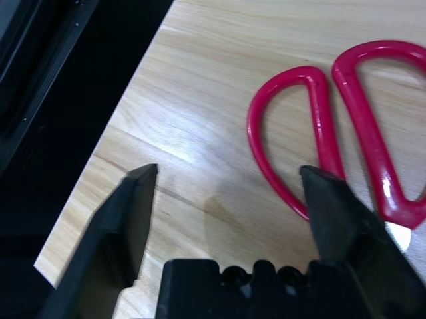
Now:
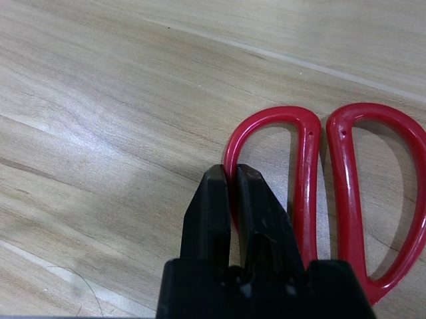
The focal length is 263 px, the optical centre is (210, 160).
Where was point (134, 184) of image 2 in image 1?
[270, 221]
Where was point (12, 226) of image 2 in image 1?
[159, 244]
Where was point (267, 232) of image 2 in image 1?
on the gripper
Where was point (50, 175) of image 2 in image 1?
[191, 202]
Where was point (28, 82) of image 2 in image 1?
[174, 116]
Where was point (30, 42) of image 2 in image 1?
[177, 81]
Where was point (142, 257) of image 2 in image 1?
hidden
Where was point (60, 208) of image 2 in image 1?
[199, 235]
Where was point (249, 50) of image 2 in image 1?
[405, 81]
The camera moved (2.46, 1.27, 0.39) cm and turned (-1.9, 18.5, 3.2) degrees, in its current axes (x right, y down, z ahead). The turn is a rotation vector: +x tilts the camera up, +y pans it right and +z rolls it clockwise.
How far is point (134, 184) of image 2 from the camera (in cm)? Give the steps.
Same point in image 1: (270, 221)
Lens distortion: small
With the camera's turn undone = (270, 221) rotated by (1.9, -18.5, -3.2) degrees = (187, 210)
Parallax in x = 187 - 134 = 53 px
Pixels from centre = 187 - 210 = -23 px
Depth = (focal length · move right - pixels from centre · move ahead) / parallax = (263 · 2.46 - (-23) · 0.39) / 53 = (646.98 - (-8.97)) / 53 = 655.95 / 53 = 12.4 cm
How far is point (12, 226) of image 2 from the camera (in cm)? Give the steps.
Same point in image 1: (159, 244)
Lens distortion: small
With the camera's turn undone = (159, 244) rotated by (1.9, -18.5, -3.2) degrees = (68, 250)
Parallax in x = 68 - 12 = 56 px
Pixels from centre = 68 - 210 = -142 px
Depth = (focal length · move right - pixels from centre · move ahead) / parallax = (263 · 2.46 - (-142) · 0.39) / 56 = (646.98 - (-55.38)) / 56 = 702.36 / 56 = 12.5 cm
